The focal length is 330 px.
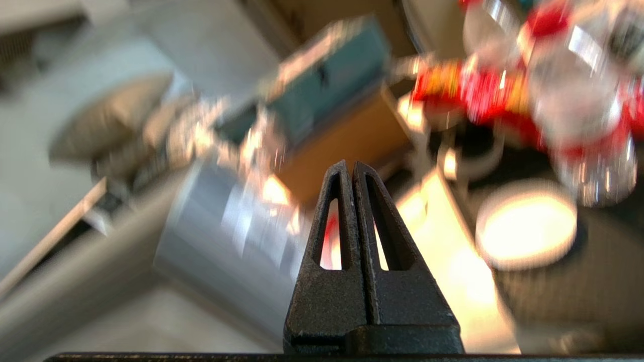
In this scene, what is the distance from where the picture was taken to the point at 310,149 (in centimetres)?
66.5
